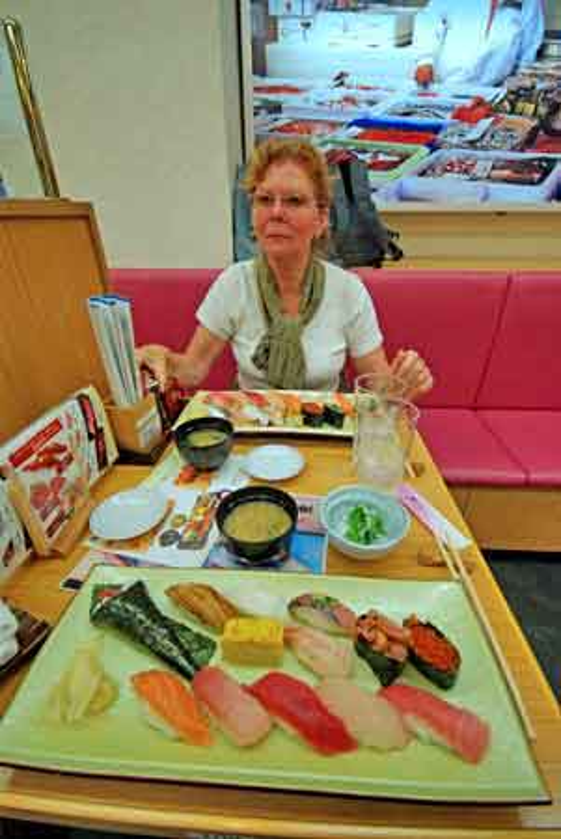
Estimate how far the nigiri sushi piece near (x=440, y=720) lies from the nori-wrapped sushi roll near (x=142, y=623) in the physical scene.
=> ~17.8 centimetres
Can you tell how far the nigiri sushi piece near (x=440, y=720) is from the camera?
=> ~30.9 centimetres
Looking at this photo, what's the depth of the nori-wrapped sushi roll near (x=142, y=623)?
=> ~34.9 centimetres
